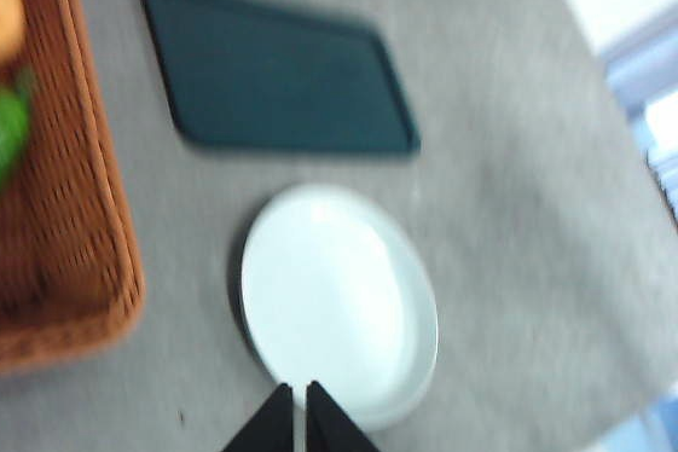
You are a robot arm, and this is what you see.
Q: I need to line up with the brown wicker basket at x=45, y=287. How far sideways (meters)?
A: 0.141 meters to the left
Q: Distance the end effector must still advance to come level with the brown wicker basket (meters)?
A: 0.175 meters
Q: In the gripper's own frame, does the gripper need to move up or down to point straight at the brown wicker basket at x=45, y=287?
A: down
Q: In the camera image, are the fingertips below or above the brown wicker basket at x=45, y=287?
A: below
